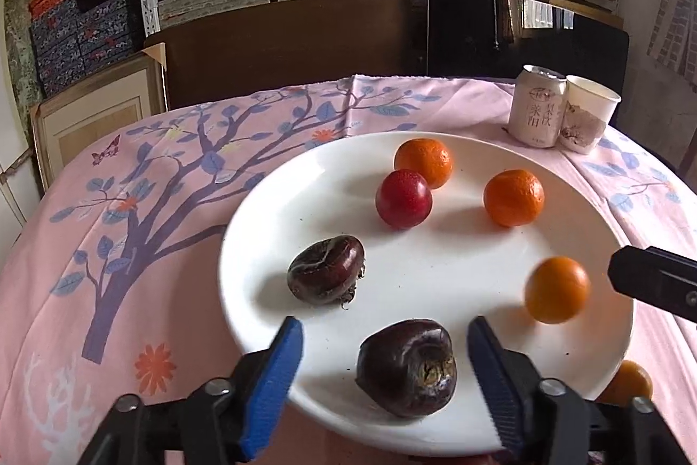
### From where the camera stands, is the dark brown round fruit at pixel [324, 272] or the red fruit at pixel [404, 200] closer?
The dark brown round fruit.

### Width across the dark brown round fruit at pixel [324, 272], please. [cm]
4.0 centimeters.

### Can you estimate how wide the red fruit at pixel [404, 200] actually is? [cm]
3.7 centimeters.

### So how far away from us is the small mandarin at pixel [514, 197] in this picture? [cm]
20.9 centimeters.

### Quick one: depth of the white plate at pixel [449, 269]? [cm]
20.4 centimeters.

